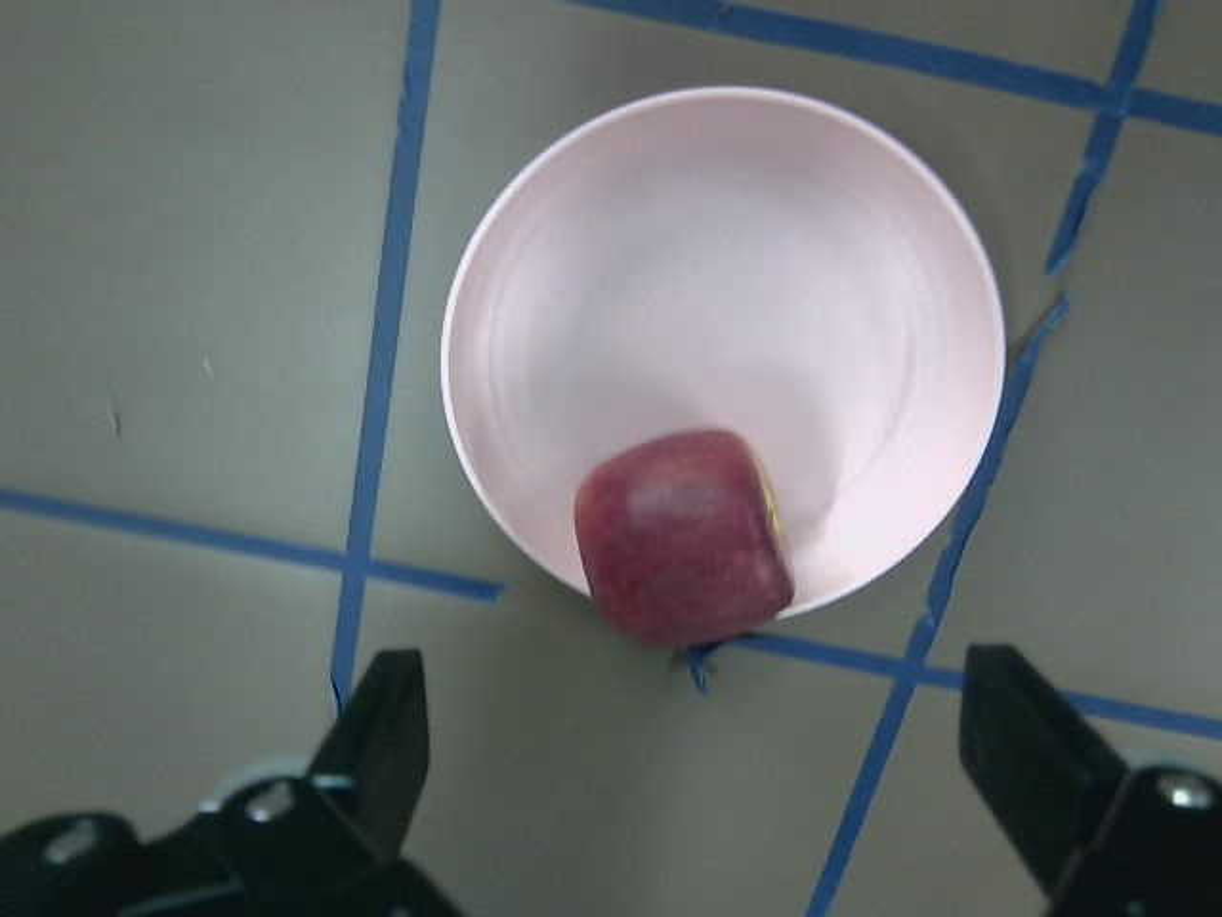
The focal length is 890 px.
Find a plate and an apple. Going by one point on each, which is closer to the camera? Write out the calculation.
Plate: pixel (736, 258), depth: about 32.8 cm
Apple: pixel (680, 535), depth: about 29.4 cm
Compare the depths: 29.4 < 32.8
Answer: apple
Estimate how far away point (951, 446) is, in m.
0.33
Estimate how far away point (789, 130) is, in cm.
29.9
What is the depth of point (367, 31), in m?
0.31
